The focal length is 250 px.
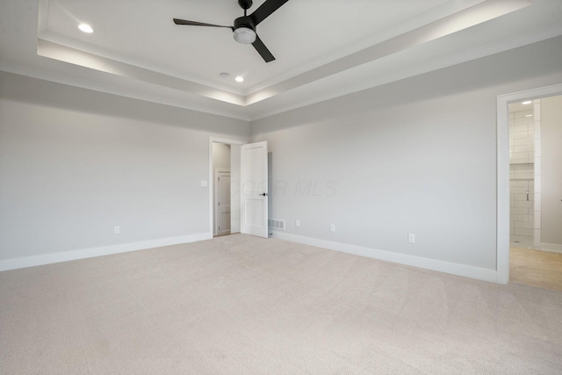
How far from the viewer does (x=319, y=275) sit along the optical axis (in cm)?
310

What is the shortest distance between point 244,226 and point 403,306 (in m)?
4.05

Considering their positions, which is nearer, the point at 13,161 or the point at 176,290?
the point at 176,290

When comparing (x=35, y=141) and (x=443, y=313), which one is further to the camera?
(x=35, y=141)

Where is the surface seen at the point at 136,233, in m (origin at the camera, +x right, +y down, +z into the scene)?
(-2.50, 0.79, 4.28)

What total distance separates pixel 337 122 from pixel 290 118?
1.18 m

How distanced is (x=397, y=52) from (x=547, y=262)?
12.3ft

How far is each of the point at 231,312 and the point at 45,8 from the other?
3.63m

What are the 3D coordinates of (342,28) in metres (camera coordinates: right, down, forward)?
(0.75, -1.93, 3.00)

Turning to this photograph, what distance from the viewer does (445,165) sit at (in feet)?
10.4

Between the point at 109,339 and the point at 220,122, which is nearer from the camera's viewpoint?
the point at 109,339

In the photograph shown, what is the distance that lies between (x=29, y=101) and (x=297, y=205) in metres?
4.39

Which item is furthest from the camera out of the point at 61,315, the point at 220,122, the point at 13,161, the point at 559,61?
the point at 220,122

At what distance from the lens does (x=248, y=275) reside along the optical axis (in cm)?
310

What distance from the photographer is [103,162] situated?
13.0 feet

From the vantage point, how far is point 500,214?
279cm

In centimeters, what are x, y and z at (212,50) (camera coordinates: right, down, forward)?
(-95, -191, 346)

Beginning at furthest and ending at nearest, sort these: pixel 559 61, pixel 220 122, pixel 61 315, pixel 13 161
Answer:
pixel 220 122, pixel 13 161, pixel 559 61, pixel 61 315

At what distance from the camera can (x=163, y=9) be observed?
2.64m

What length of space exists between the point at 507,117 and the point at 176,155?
4.98 metres

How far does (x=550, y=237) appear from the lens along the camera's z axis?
166 inches

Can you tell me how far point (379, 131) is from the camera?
12.4 ft

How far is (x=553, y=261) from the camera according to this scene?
367 cm
